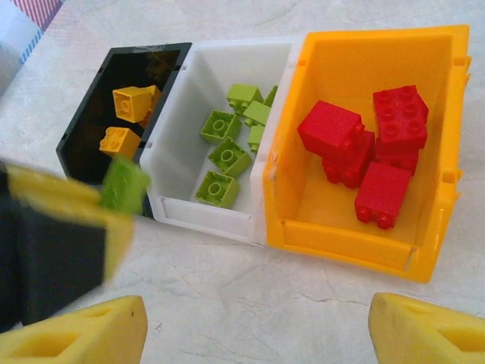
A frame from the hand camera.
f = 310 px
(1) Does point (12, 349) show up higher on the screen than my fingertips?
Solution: No.
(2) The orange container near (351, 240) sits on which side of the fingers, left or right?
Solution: Right.
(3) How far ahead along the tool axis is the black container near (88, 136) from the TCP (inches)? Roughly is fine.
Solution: About 11 in.
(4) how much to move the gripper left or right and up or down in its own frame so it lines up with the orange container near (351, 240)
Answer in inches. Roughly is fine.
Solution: Right 3 in; down 2 in.
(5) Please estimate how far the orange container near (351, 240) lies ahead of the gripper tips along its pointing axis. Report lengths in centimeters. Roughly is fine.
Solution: About 12 cm.
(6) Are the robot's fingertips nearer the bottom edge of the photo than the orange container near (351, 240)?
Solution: Yes.
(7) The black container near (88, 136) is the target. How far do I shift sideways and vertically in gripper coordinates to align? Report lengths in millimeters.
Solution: Left 187 mm; down 26 mm.
